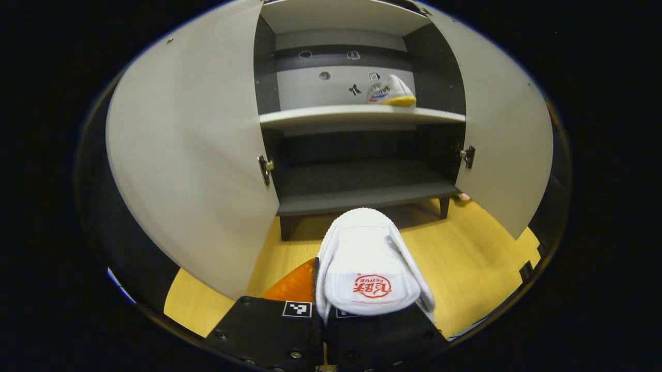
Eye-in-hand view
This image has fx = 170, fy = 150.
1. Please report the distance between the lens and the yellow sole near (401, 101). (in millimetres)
226 mm.
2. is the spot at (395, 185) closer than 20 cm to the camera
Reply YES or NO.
NO.
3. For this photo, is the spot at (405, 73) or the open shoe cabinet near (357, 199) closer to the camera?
The open shoe cabinet near (357, 199).
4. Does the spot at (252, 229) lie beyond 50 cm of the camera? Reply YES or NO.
NO.
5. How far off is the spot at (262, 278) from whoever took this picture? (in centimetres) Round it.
29 cm.
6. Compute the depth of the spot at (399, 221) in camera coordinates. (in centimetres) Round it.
41 cm.
